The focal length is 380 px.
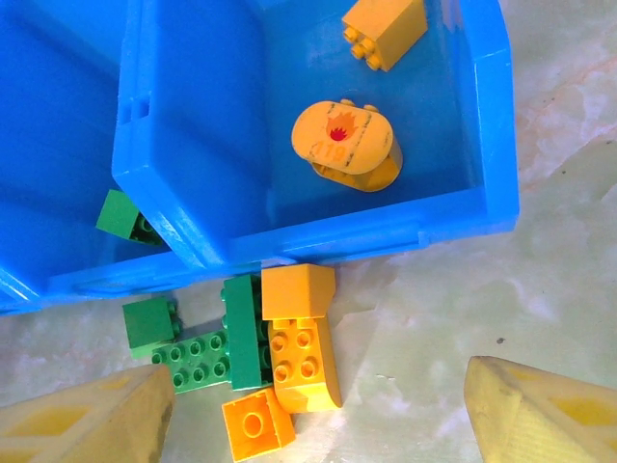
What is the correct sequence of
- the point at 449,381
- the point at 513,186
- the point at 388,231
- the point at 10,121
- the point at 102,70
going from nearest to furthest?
the point at 513,186 → the point at 388,231 → the point at 449,381 → the point at 10,121 → the point at 102,70

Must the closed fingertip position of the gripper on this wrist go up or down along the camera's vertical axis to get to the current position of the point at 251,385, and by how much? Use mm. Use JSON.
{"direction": "down", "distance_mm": 48}

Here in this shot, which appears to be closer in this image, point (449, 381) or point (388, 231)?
point (388, 231)

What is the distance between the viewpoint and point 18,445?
0.193ft

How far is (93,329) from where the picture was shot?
0.307 metres

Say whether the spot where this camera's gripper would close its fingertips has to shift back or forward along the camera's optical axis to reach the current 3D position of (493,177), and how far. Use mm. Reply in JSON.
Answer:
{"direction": "forward", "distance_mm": 51}

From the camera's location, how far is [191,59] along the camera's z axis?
202mm

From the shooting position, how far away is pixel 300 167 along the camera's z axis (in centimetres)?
25.9

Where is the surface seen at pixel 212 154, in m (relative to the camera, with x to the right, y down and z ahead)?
(-0.054, -0.042, 0.204)

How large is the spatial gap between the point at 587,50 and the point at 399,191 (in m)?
0.127

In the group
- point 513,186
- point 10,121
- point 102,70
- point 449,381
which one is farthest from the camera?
point 102,70

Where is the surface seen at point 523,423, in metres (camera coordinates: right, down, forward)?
(0.039, 0.035, 0.068)

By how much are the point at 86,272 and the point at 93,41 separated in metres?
0.211

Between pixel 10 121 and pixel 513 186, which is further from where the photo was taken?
pixel 10 121

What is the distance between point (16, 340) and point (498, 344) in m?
0.399

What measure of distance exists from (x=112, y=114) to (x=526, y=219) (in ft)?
1.126

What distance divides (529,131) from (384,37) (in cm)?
10.1

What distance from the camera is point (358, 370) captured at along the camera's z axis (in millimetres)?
215

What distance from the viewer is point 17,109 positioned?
0.862ft

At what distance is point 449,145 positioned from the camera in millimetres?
222

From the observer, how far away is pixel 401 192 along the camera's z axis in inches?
8.94

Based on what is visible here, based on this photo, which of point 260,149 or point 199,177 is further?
point 260,149

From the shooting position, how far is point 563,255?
188mm

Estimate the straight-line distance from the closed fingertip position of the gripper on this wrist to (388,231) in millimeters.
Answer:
96

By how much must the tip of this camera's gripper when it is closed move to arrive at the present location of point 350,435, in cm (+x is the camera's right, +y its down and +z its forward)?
(2.0, 7.7, 11.5)

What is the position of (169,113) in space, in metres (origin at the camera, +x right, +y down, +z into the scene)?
(-0.067, -0.056, 0.177)

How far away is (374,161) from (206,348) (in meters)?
0.153
